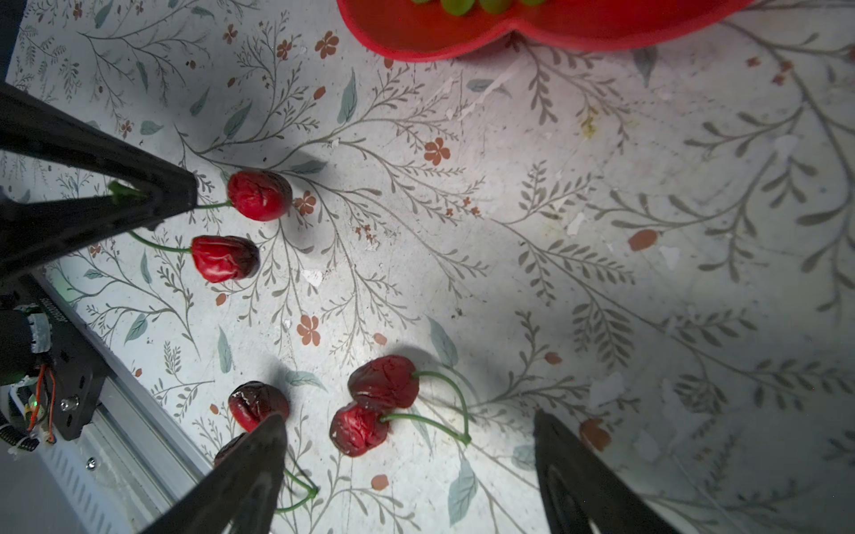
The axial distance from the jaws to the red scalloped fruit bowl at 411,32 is 9.8 centimeters.
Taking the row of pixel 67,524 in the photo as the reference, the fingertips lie above it.
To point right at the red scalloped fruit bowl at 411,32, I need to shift 0.1 centimeters right and 11.2 centimeters up.
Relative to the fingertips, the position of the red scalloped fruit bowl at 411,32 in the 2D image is higher.
